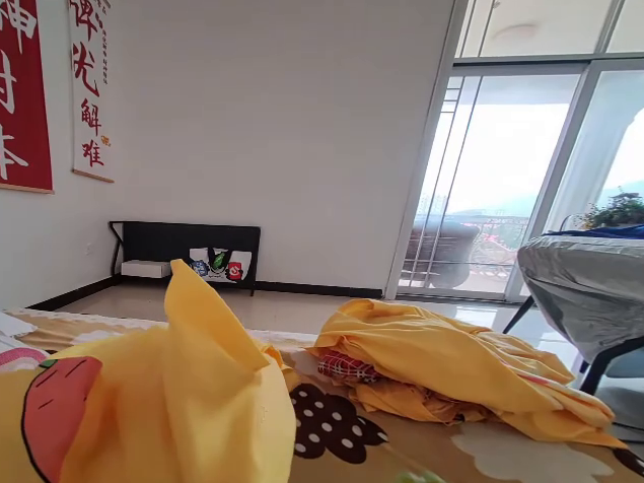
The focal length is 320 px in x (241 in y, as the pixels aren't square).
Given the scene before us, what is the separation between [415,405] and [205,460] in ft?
1.799

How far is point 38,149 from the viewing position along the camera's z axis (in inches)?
52.25

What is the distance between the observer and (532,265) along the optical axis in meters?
1.635

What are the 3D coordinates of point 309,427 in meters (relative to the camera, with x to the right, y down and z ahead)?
(-0.016, 0.415, 0.508)

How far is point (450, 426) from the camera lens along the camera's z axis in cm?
58.9

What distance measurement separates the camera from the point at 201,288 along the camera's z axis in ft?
0.693

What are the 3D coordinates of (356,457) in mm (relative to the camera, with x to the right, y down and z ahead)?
(53, 421, 455)

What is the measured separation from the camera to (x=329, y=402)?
1.933 feet

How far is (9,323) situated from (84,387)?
78.9 cm

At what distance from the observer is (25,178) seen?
1.260m

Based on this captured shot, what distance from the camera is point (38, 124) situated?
1.316 m

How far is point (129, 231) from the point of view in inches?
89.52

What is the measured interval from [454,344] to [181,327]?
0.509 m

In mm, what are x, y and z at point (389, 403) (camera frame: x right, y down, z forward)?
(118, 385, 589)

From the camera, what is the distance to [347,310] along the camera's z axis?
32.25 inches
